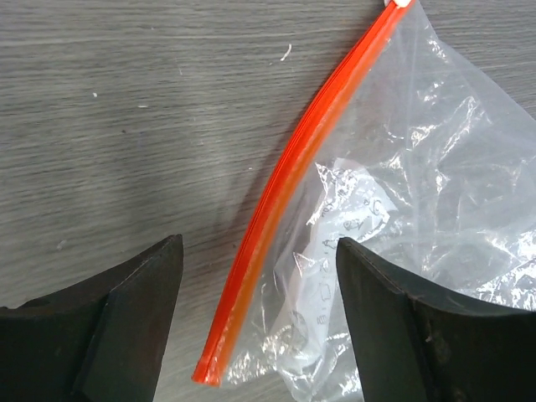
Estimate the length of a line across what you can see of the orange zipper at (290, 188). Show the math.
Real size ≈ 23.1 cm
Opposite edges: (194, 380), (376, 20)
Size in the image = √((376 − 194)² + (380 − 20)²) = 403 px
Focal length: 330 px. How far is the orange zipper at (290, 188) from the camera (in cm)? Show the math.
Distance = focal length × real size ÷ size in the image = 330 × 23.1 ÷ 403 = 18.9 cm
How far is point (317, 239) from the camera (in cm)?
20.1
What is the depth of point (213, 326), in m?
0.16
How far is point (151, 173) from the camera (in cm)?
16.5
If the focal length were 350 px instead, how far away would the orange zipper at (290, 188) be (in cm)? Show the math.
Distance = focal length × real size ÷ size in the image = 350 × 23.1 ÷ 403 = 20.1 cm
